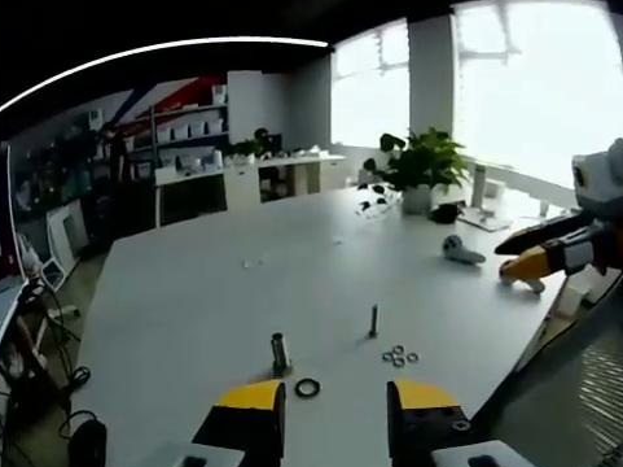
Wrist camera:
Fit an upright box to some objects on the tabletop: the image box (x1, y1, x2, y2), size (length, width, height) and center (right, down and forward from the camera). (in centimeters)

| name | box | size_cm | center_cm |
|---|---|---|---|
| metal cylinder | [271, 333, 291, 377] | [2.5, 0.9, 6.2] | [-4.3, 16.5, 34.1] |

